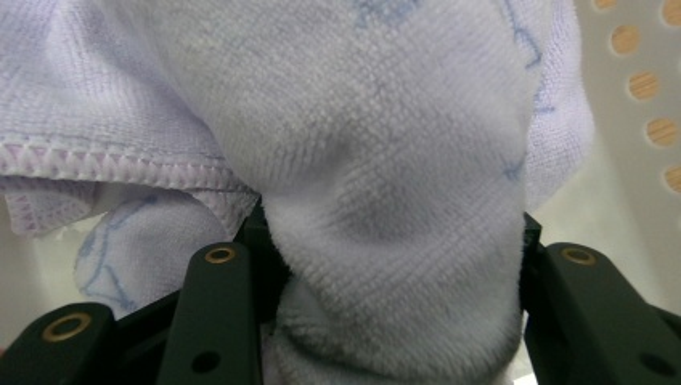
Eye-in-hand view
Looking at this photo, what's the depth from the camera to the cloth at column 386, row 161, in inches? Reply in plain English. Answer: Looking through the camera, the cloth at column 386, row 161 is about 2.4 inches away.
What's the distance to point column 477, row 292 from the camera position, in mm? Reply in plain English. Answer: Point column 477, row 292 sits 67 millimeters from the camera.
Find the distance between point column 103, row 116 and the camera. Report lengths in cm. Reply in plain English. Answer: Measured from the camera, point column 103, row 116 is 8.4 centimeters away.
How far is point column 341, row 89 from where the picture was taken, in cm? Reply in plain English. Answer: The depth of point column 341, row 89 is 6.1 centimeters.
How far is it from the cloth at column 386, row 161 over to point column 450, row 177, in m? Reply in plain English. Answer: The direct distance between the cloth at column 386, row 161 and point column 450, row 177 works out to 0.012 meters.
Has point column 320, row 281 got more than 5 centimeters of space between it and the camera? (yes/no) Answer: Yes.
